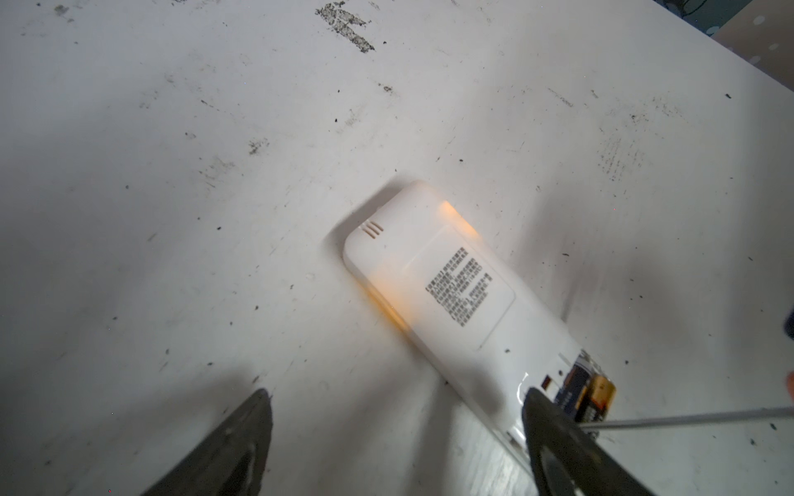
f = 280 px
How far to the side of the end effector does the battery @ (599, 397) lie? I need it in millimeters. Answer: right 87 mm
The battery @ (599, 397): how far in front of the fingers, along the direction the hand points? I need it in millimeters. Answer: 15 mm
